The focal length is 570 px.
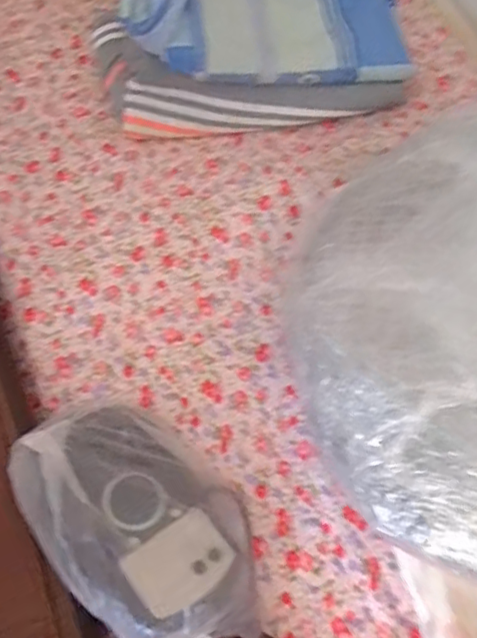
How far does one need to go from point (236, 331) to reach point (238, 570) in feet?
0.743

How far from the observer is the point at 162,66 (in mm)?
613

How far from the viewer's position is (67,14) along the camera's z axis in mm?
762

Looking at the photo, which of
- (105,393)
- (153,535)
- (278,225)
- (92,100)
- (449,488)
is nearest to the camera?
(449,488)

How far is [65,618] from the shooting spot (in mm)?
452

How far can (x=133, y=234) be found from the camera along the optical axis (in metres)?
0.629

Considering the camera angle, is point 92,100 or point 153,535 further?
point 92,100

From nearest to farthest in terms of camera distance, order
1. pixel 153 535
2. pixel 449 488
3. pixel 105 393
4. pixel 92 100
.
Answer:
pixel 449 488 < pixel 153 535 < pixel 105 393 < pixel 92 100

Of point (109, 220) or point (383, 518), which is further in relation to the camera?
point (109, 220)

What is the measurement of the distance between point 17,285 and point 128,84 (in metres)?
0.259

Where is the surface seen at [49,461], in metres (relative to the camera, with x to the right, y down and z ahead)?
(-0.154, 0.116, 0.469)

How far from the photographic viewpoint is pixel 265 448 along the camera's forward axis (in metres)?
0.532

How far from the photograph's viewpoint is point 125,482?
18.85 inches

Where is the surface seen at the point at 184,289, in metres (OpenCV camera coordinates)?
(-0.057, -0.030, 0.599)

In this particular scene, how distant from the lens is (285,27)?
24.78 inches

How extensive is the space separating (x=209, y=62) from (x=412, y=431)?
42.9cm

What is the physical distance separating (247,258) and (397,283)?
217 millimetres

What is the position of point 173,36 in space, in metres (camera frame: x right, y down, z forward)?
(-0.067, -0.289, 0.583)

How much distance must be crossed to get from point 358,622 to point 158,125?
1.812ft

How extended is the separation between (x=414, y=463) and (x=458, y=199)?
0.217 meters

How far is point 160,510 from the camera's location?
0.471 metres

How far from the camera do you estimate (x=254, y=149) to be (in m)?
0.669

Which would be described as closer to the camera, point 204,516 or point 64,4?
point 204,516
